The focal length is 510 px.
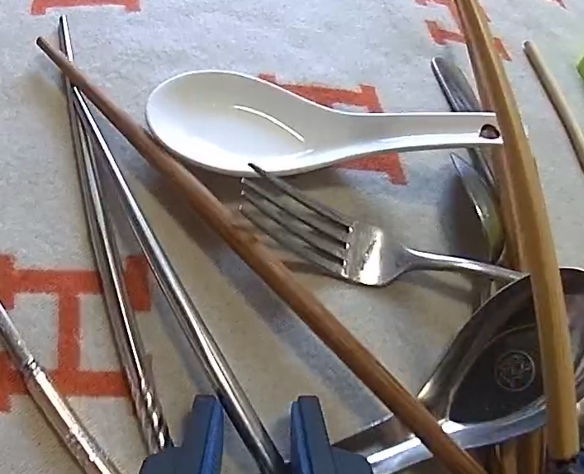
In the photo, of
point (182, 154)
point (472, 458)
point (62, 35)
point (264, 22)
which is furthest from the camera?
point (264, 22)

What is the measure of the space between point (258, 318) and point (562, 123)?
17.7 cm

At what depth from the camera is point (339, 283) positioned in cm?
15.0

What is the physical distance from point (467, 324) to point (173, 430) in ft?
0.287

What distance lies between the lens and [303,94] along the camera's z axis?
7.01 inches

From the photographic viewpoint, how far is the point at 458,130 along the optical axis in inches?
6.32

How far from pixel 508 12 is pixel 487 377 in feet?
0.698

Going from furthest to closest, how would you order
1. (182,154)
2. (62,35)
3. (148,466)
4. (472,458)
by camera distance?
(62,35), (182,154), (472,458), (148,466)

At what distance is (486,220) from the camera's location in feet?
0.537

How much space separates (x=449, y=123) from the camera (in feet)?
0.525

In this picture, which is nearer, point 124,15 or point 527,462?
point 527,462

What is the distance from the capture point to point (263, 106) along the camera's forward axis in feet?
0.528

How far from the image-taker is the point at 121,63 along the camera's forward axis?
0.547 ft

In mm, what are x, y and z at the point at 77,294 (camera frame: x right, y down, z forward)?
(-59, 15, 129)

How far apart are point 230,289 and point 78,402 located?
5.2 cm

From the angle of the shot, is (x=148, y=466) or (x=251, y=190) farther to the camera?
(x=251, y=190)

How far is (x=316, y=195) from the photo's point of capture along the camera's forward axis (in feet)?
0.528

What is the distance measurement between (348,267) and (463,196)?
5.7 centimetres

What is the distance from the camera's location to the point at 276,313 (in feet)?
0.463

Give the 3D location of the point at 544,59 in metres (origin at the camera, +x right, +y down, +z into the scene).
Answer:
(0.135, -0.096, 0.236)

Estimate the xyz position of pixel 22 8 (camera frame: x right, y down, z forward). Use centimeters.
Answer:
(-10.6, -9.5, 17.0)

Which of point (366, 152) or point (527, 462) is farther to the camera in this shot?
point (366, 152)

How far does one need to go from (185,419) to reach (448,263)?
9.2 cm
